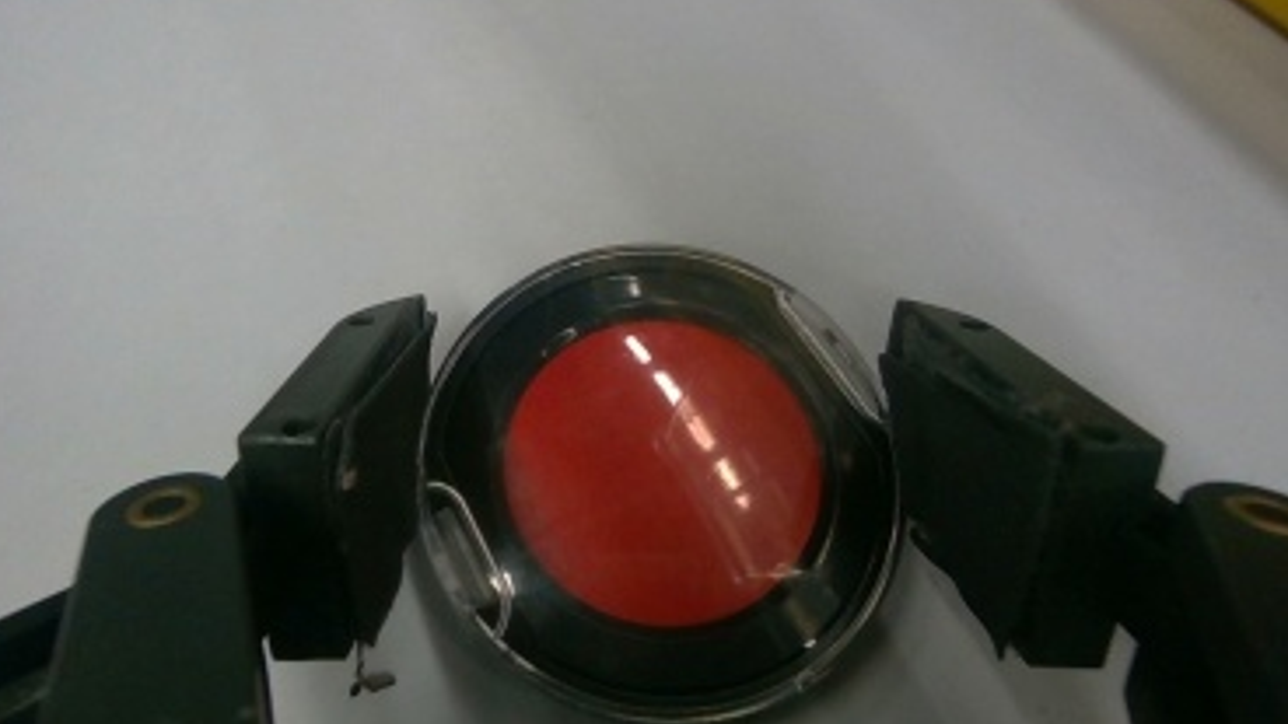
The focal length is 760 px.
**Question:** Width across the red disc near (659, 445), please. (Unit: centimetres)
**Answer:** 3.4 centimetres

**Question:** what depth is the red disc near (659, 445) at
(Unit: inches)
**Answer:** 3.3 inches

